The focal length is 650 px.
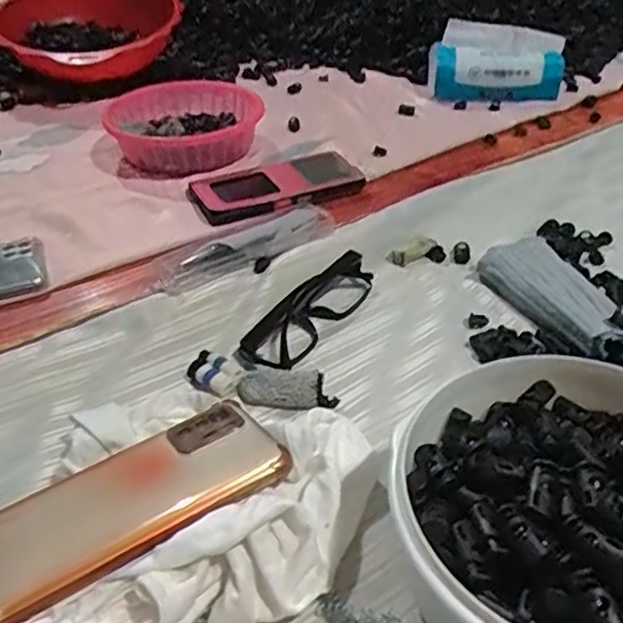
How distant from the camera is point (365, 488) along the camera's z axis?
35.6 centimetres

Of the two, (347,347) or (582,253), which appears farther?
(582,253)

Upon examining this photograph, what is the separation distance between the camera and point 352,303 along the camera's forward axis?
51.4cm

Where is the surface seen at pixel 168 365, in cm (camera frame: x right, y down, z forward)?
(-10.2, 3.9, 46.1)

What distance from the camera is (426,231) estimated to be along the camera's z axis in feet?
1.898

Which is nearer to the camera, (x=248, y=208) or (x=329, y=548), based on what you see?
(x=329, y=548)

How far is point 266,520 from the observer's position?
312 millimetres

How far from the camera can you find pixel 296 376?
16.52 inches

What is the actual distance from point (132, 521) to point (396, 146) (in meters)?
0.570

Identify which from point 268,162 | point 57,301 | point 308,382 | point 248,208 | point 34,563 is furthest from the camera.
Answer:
point 268,162

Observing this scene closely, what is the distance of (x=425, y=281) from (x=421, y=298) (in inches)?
0.94

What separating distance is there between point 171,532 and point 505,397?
0.601ft

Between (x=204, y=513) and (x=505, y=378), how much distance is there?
16.8 centimetres

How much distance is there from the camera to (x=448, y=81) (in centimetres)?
83.1

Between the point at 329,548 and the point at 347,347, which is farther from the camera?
the point at 347,347

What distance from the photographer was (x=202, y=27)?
47.43 inches

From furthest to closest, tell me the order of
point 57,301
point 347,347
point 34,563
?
1. point 57,301
2. point 347,347
3. point 34,563

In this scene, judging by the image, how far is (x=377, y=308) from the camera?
0.504m

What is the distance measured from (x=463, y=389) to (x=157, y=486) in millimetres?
165

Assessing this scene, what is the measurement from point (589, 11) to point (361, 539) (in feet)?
3.410

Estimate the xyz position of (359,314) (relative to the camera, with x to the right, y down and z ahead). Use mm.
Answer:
(37, 2, 499)

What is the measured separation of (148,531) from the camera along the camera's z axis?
1.030 ft

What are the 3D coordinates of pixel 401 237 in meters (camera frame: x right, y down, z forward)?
(0.079, -0.065, 0.571)
